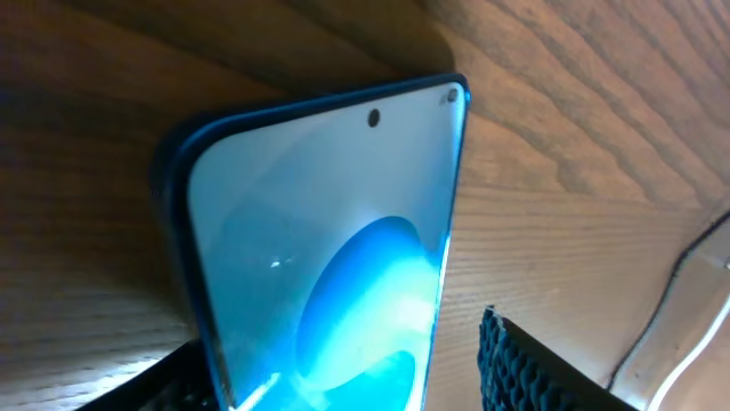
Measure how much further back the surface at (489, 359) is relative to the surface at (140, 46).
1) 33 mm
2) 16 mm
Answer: 1
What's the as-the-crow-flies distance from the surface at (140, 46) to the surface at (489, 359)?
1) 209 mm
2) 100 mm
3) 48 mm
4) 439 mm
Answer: 2
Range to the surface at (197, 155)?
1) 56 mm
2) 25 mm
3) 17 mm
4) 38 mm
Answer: 1
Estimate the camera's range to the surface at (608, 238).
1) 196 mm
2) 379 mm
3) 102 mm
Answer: 1
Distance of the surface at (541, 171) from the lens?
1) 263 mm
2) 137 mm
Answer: 2
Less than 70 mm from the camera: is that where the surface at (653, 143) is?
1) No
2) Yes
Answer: 1
